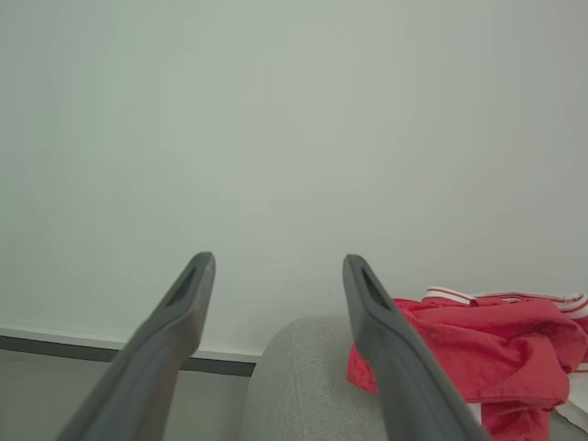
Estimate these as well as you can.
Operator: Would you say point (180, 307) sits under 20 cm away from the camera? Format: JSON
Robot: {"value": true}
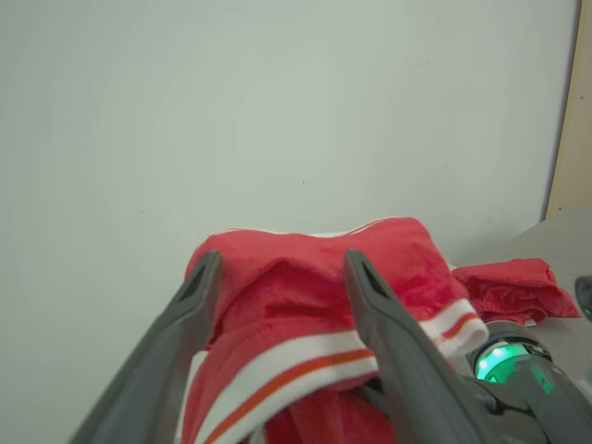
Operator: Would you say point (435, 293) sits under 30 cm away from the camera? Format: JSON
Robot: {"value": true}
